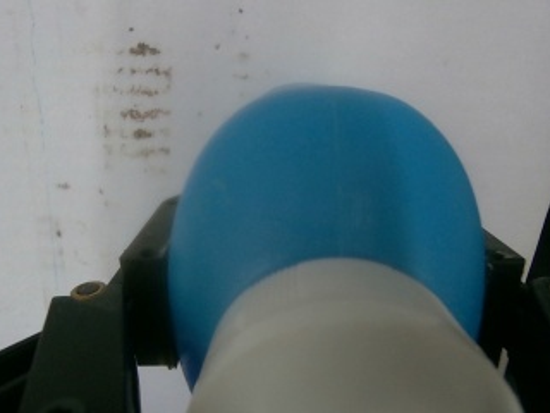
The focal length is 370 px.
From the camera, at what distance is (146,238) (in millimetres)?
86

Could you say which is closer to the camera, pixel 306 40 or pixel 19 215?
pixel 306 40

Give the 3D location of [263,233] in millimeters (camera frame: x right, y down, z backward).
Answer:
(-2, 5, -71)

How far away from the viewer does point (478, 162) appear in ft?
0.70

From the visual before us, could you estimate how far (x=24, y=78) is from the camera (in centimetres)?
20.6

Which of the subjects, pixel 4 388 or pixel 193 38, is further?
pixel 193 38

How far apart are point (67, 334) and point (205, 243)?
0.03m

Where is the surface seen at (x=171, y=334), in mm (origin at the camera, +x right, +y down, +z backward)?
(-23, 28, -81)

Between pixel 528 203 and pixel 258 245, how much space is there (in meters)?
0.21

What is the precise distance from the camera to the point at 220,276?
2.80 inches

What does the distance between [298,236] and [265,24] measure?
0.16 metres

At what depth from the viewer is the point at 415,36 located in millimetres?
195

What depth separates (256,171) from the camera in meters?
0.07

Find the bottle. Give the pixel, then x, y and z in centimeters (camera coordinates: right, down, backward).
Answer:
[323, 224], at (0.9, 0.3, -7.0)

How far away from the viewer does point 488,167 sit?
213mm

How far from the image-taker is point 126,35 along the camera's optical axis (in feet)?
0.65

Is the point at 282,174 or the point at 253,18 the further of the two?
the point at 253,18

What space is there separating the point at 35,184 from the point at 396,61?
222 millimetres
